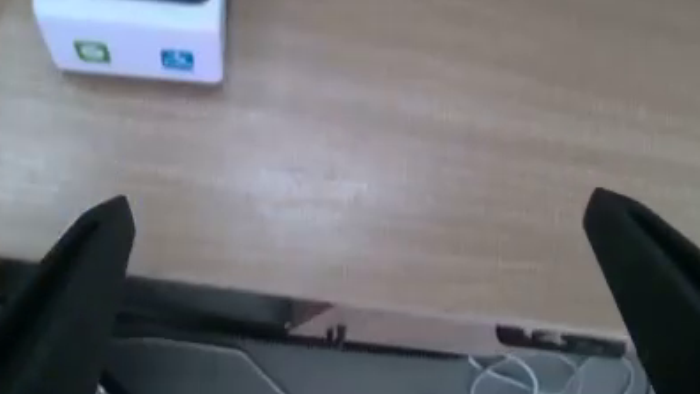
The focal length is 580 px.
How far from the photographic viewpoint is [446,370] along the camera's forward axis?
3.440 ft

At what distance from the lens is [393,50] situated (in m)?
0.374

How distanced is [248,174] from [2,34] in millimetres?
161

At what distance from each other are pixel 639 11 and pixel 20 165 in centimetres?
41.6

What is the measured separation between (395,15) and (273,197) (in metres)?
0.147

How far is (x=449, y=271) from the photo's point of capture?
13.39 inches

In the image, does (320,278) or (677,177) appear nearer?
(320,278)

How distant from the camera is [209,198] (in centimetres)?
32.0

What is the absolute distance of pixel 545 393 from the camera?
1.074 meters

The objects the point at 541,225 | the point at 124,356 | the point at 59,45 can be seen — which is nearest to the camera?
the point at 59,45

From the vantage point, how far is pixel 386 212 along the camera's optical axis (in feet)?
1.120

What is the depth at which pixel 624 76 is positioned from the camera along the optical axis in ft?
1.340

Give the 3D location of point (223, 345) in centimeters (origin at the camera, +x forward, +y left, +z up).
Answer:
(97.8, 22.1, -26.1)

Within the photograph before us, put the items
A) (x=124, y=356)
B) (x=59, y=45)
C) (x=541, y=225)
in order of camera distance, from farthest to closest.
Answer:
(x=124, y=356) > (x=541, y=225) > (x=59, y=45)

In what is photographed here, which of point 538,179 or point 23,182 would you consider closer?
point 23,182

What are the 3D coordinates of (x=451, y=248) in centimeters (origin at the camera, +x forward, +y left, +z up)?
(34.5, -6.0, -3.1)

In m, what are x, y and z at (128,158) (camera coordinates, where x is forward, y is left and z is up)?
(0.316, 0.124, 0.022)

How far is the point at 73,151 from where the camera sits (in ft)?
1.019

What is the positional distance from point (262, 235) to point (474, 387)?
0.841 meters

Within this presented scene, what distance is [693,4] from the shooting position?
439mm

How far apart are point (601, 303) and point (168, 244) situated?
0.261 meters

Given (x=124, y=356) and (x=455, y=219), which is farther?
(x=124, y=356)

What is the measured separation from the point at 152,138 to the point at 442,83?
0.182m
